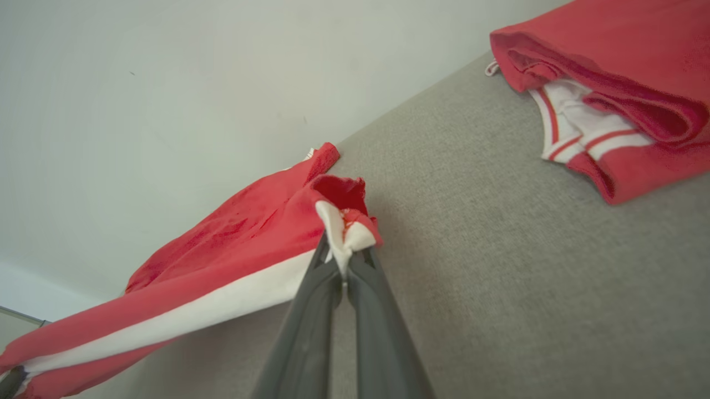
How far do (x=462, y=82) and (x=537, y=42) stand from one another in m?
0.10

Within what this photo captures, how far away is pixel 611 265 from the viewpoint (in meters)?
0.12

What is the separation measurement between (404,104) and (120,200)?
722 mm

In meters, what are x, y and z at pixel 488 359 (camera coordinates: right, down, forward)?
(0.061, 0.064, 0.122)

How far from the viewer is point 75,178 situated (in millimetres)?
605

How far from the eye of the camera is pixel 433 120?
26.1 centimetres

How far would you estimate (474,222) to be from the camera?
16.5cm

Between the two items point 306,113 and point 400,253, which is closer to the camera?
point 400,253

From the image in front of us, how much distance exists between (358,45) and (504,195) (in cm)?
39.1

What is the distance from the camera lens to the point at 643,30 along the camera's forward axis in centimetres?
14.6

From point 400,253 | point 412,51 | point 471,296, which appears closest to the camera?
point 471,296

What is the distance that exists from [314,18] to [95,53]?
37.8 cm

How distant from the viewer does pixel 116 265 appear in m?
0.83

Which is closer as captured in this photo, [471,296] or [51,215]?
[471,296]

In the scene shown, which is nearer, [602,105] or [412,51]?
[602,105]

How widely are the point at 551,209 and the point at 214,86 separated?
1.770 ft

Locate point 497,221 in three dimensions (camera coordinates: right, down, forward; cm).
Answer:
(8.4, 0.1, 15.7)

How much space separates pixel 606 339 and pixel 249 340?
8.65 inches

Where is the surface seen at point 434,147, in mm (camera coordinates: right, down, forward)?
(68, -63, 231)

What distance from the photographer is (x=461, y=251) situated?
0.16 metres

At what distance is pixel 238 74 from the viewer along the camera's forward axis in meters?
0.46

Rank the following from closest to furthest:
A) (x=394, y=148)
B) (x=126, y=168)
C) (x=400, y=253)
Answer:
(x=400, y=253) → (x=394, y=148) → (x=126, y=168)

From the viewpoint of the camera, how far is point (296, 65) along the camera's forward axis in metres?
0.45
